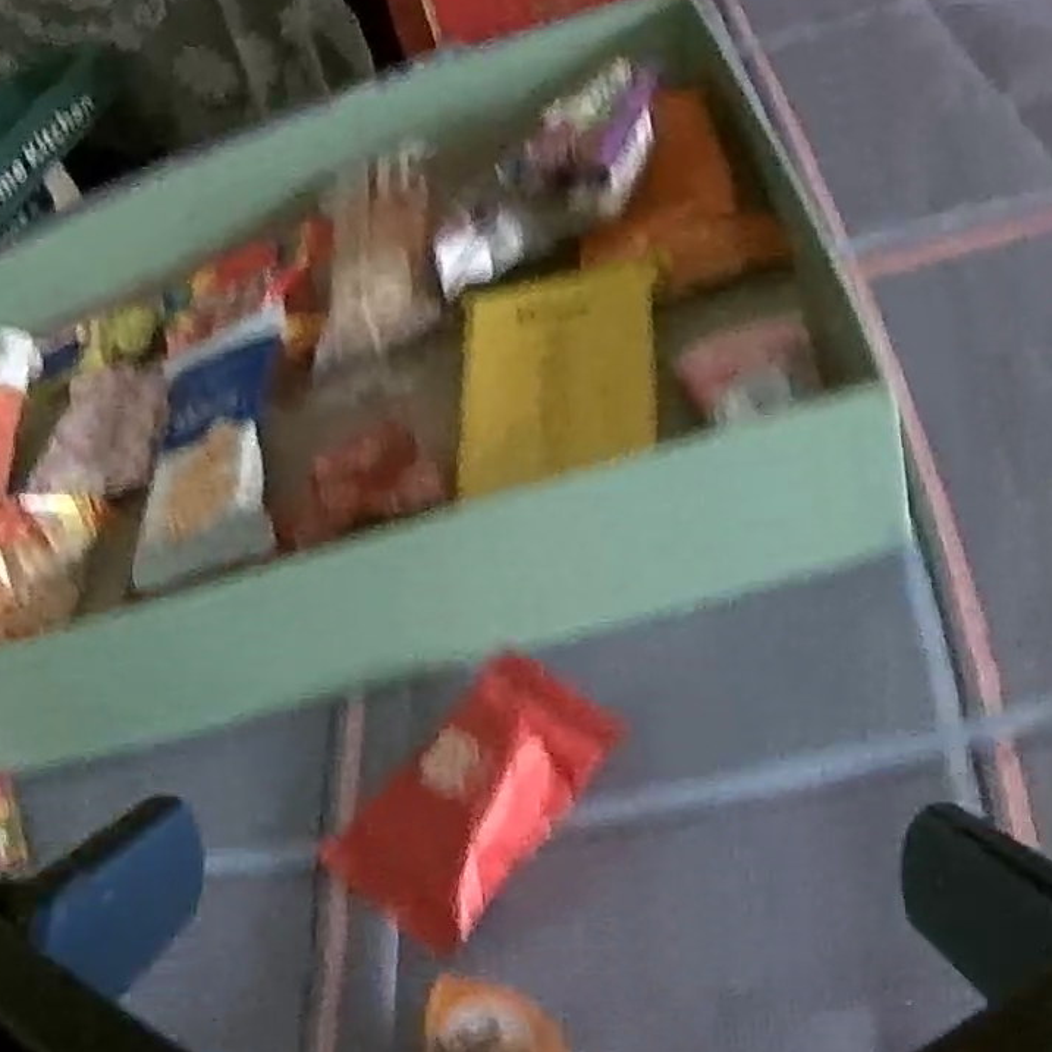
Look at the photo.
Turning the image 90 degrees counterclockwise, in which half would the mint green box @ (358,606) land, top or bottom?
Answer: bottom
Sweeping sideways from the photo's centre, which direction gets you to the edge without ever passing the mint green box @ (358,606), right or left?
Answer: right
